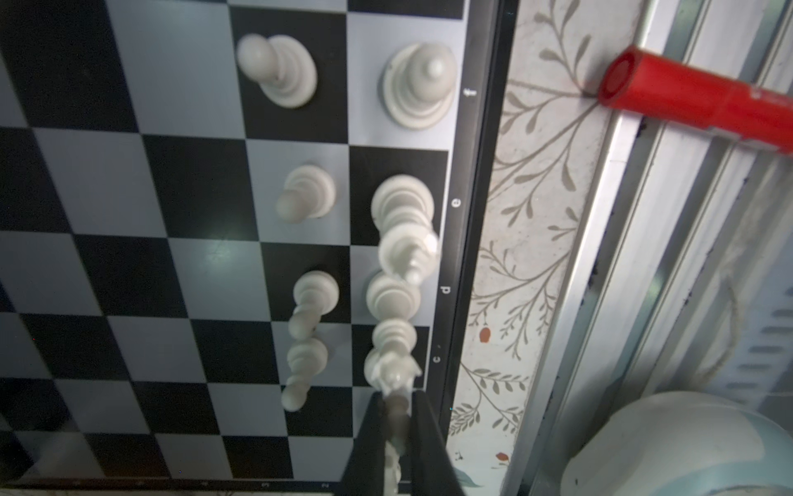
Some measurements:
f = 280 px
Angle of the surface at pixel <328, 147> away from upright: 90 deg
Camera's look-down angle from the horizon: 67 deg
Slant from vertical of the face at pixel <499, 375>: 90 deg
